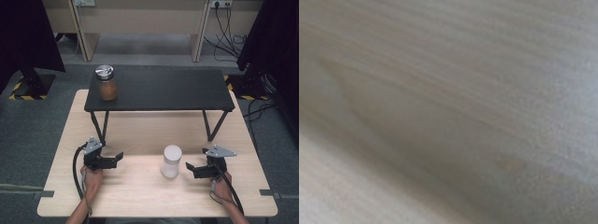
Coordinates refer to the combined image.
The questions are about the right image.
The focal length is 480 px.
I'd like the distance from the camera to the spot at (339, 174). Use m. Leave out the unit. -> 0.178
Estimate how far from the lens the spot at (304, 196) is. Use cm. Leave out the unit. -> 16.9
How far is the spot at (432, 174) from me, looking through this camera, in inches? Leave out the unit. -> 7.1
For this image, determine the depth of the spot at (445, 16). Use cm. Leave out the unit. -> 26.2
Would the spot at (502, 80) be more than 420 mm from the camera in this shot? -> no
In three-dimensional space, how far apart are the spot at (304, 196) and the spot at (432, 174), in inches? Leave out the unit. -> 1.9
